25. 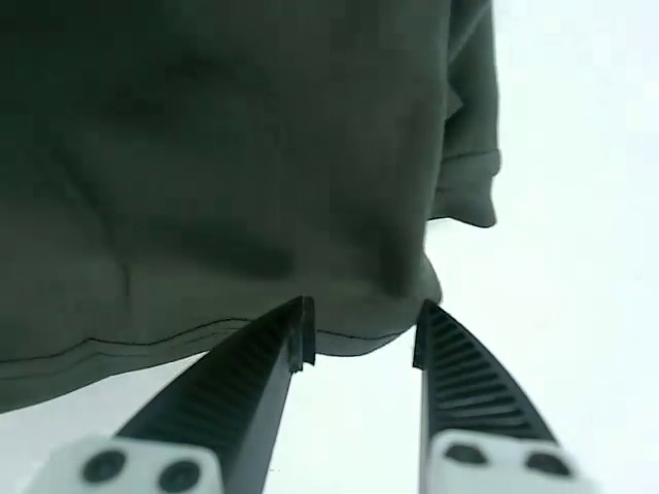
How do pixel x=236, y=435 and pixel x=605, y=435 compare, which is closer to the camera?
pixel x=236, y=435
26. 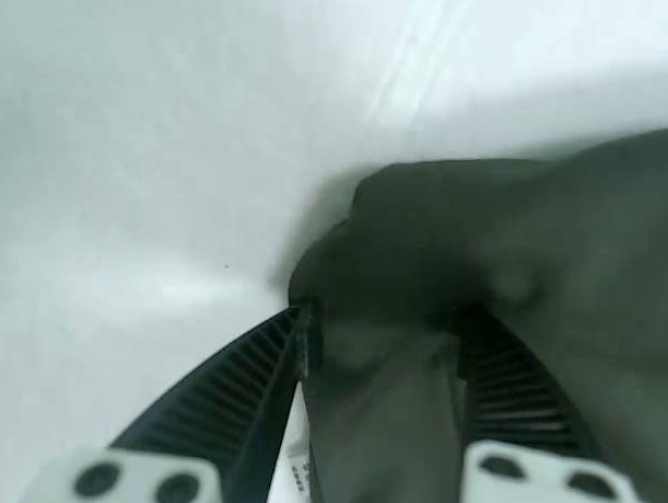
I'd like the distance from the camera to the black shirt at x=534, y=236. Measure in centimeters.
12
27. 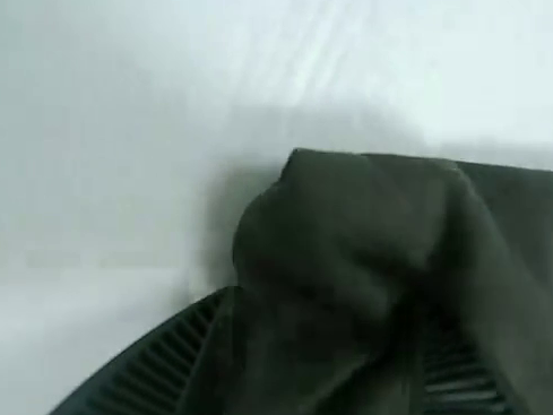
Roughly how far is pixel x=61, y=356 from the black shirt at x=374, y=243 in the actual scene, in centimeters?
8
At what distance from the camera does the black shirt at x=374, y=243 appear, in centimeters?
12
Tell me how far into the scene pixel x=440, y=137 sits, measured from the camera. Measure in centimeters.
14
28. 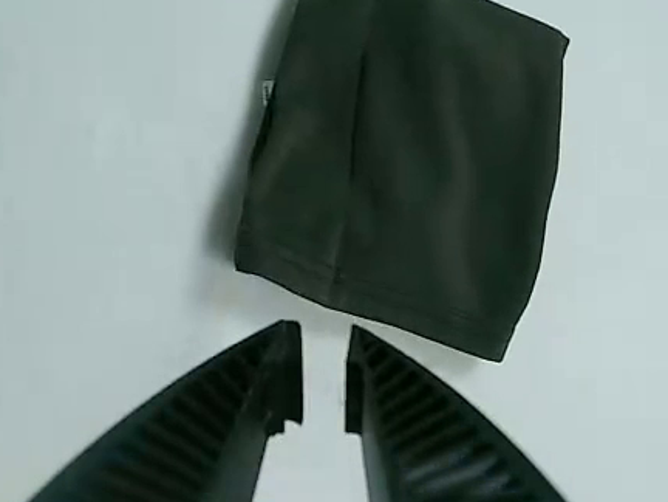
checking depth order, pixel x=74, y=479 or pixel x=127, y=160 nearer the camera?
pixel x=74, y=479
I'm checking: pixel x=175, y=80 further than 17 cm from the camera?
yep
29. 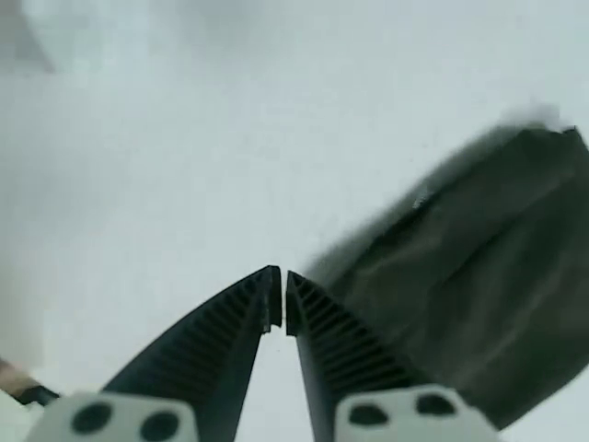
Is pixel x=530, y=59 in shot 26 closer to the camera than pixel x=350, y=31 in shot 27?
yep
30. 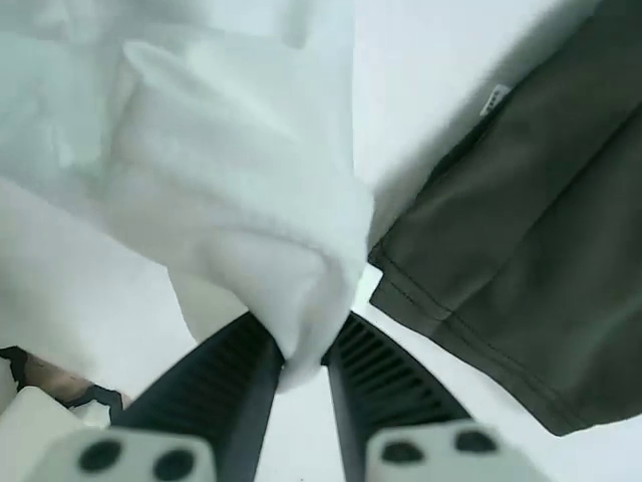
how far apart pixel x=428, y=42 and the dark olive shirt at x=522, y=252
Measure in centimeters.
9
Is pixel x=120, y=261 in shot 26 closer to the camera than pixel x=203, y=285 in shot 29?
yep
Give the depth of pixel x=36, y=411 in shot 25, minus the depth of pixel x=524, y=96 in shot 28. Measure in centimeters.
-18
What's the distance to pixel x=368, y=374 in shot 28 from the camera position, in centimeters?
12
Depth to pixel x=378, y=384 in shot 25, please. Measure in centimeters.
19
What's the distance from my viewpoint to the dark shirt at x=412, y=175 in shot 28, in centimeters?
32
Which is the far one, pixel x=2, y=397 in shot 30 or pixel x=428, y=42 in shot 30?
pixel x=2, y=397 in shot 30
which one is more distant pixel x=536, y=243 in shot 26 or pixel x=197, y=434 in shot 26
pixel x=536, y=243 in shot 26
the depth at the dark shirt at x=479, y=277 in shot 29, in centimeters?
23
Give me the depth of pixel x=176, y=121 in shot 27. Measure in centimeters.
13
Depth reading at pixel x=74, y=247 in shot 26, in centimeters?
12
